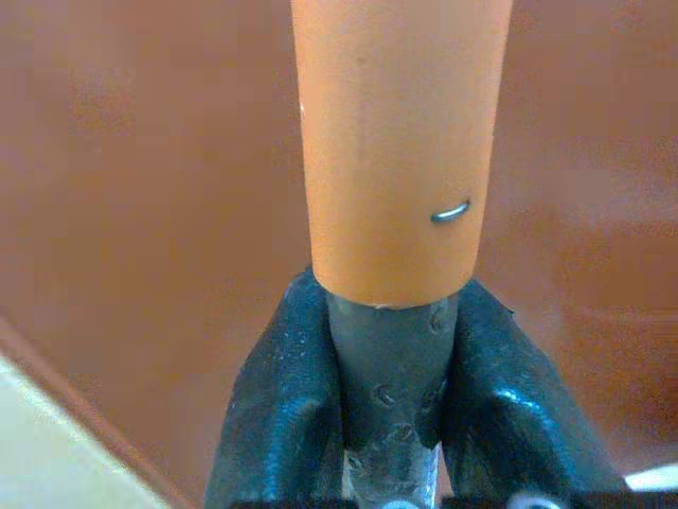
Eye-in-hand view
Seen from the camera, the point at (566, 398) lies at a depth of 2.4 inches.
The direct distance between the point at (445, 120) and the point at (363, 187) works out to 0.5 inches.
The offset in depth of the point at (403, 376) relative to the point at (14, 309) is -13.6 inches.
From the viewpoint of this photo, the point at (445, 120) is 2.0 inches away.
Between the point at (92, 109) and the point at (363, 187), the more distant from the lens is the point at (92, 109).
